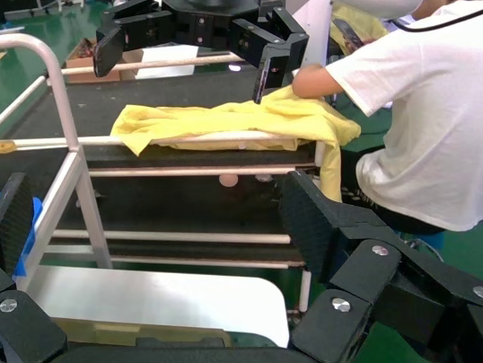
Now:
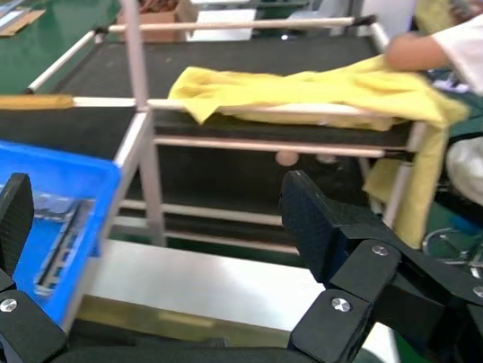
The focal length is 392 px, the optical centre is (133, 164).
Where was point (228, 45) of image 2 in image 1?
[167, 81]
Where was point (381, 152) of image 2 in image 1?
[295, 169]
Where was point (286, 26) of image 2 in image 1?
[221, 61]
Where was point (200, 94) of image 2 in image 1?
[138, 129]
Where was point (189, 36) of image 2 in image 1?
[135, 74]
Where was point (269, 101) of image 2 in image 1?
[195, 131]
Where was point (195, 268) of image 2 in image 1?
[129, 284]
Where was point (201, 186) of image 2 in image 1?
[150, 211]
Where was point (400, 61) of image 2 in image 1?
[304, 90]
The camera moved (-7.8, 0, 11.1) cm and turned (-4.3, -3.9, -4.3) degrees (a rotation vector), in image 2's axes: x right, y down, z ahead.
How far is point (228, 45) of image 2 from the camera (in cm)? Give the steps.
Same point in image 1: (167, 81)
Lens distortion: small
With the camera's turn undone = (167, 81) rotated by (4.3, 3.9, 4.3) degrees = (202, 53)
Shift in x = 202 - 228 = -26 px
Pixels from centre = 202 - 133 = 69 px
Depth = (focal length · move right - pixels from centre · move ahead) / shift = (392 · (-7.8) - 69 · 11.1) / (-26) = (-3057.6 - 765.9) / (-26) = -3823.5 / (-26) = 147.1 cm
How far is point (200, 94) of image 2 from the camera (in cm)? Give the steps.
Same point in image 1: (138, 129)
Lens distortion: small
With the camera's turn undone = (138, 129) rotated by (4.3, 3.9, 4.3) degrees = (169, 100)
Shift in x = 169 - 200 = -31 px
Pixels from centre = 169 - 133 = 36 px
Depth = (focal length · move right - pixels from centre · move ahead) / shift = (392 · (-7.8) - 36 · 11.1) / (-31) = (-3057.6 - 399.6) / (-31) = -3457.2 / (-31) = 111.5 cm
